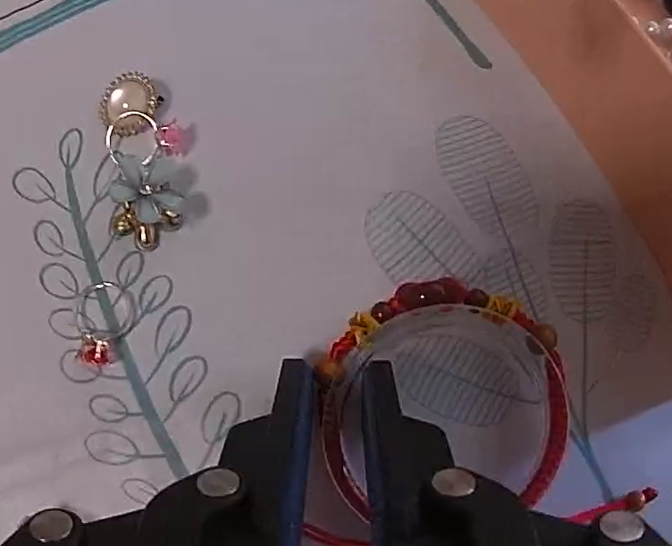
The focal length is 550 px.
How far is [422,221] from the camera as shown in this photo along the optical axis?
0.143 metres

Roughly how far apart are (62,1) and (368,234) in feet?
0.464

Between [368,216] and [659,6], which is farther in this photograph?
[659,6]

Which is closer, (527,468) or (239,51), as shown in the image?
(527,468)

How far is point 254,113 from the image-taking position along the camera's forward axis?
0.151 m

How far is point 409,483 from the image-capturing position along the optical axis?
8.4 cm

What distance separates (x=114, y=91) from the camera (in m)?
0.149

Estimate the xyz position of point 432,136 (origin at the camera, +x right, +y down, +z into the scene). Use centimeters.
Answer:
(2.7, -3.8, 15.0)

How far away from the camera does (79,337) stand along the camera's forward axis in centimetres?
13.3

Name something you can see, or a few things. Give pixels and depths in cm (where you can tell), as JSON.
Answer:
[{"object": "red bracelet", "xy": [443, 293]}, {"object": "blue flower keychain", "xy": [148, 193], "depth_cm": 14.4}, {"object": "pink box", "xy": [550, 23], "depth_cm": 13.7}, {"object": "pearl brooch", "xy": [126, 101], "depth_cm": 14.8}, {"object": "red charm", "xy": [99, 349], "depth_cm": 13.1}]

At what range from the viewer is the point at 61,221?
0.141 m

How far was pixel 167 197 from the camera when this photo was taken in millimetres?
144

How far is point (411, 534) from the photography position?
0.242 feet

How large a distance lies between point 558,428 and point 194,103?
0.134m

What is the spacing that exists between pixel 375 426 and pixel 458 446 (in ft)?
0.130

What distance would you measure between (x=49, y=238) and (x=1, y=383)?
0.044 meters

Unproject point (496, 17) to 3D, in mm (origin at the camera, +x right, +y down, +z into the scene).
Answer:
(53, -82, 159)

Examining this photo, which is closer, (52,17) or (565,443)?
(565,443)
